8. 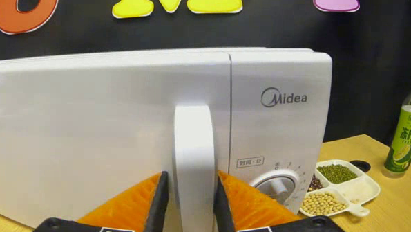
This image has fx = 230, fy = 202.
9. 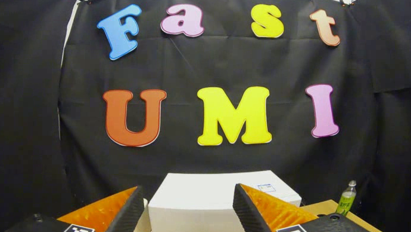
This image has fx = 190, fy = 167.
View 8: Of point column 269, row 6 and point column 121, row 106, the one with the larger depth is point column 269, row 6.
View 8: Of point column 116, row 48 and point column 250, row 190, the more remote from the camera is point column 116, row 48.
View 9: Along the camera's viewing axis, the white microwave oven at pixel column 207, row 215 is 0.392 m out.
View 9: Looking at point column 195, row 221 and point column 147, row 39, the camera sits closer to point column 195, row 221.
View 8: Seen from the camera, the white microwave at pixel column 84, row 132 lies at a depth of 0.121 m.
